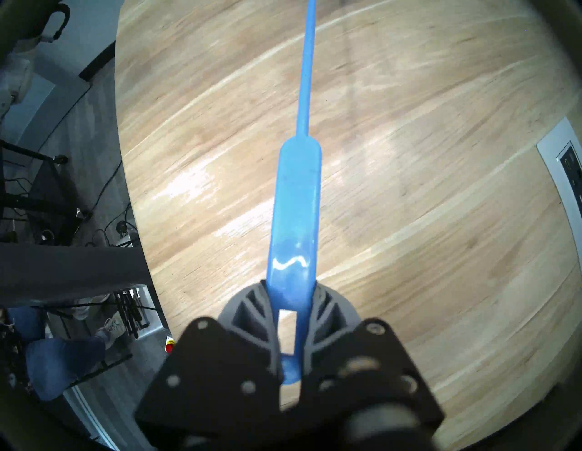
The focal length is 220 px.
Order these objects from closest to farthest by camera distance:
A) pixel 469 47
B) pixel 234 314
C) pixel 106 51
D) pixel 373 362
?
pixel 373 362 < pixel 234 314 < pixel 469 47 < pixel 106 51

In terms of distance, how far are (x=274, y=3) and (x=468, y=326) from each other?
47.2 centimetres

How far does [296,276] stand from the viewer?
10.8 cm

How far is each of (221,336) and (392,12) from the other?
392 millimetres

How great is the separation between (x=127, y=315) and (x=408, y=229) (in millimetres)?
867

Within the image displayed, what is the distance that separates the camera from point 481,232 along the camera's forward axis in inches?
7.79

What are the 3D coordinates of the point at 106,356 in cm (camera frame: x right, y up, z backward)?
(-112.5, -84.2, -111.6)

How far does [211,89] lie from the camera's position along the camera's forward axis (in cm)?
26.7

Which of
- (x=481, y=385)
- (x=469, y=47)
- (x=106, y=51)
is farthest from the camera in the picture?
(x=106, y=51)

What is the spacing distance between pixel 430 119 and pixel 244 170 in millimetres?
211

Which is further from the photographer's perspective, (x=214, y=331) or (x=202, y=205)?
(x=202, y=205)

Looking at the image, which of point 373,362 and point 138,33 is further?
point 138,33

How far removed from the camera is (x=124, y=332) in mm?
1108

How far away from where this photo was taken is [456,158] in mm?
209

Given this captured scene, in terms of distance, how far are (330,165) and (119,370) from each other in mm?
1669

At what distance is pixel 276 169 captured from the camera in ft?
0.789

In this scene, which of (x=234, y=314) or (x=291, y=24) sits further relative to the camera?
(x=291, y=24)

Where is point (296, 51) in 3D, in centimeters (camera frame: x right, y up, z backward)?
(1.0, 20.9, -25.2)

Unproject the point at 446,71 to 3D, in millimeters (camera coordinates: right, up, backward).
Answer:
(187, 176, -218)

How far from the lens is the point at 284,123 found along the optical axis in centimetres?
24.5

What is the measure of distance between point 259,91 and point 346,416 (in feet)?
0.963

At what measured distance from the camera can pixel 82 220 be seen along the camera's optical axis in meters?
1.206

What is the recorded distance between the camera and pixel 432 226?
0.681ft
